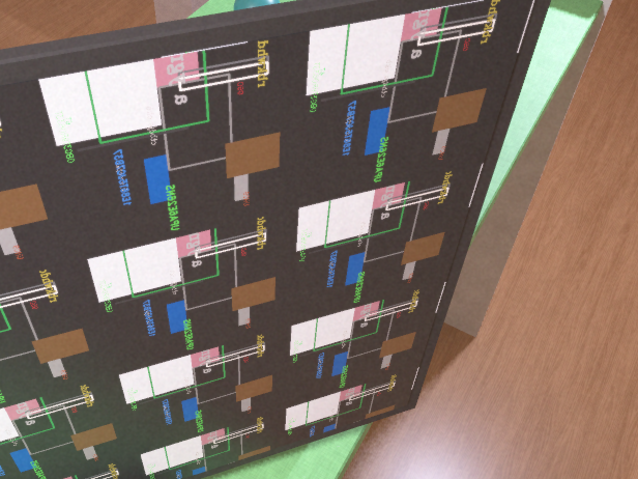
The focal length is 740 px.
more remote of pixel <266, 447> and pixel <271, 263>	Pixel <266, 447>.
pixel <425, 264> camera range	423 millimetres.
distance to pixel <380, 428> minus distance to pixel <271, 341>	1258 millimetres.
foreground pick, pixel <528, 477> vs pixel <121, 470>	Pixel <121, 470>.
